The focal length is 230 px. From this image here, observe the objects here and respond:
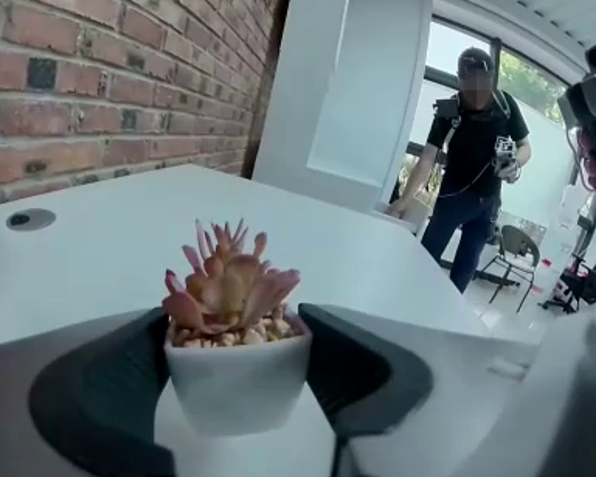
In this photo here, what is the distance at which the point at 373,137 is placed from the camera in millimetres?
2090

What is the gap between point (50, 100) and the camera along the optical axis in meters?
0.157

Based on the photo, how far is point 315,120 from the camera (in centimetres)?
96.2

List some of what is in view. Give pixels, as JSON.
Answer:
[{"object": "small potted succulent", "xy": [232, 345]}]

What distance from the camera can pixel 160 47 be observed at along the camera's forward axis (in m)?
0.304

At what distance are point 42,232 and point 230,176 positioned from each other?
46.5 cm

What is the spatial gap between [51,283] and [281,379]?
0.186 m

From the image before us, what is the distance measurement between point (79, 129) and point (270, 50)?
104.4cm

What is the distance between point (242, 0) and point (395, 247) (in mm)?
831

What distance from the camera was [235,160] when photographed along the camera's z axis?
37.71 inches

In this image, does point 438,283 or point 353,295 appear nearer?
point 353,295

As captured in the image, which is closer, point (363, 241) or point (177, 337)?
point (177, 337)

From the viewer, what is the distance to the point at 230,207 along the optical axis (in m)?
0.387

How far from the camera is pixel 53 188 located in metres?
0.215

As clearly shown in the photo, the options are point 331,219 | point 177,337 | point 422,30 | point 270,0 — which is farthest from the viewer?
point 422,30

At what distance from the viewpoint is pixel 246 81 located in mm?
771

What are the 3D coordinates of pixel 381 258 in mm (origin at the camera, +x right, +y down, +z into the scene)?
(129, 33, 374)

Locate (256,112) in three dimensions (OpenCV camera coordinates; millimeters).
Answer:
(-182, -617, 1029)
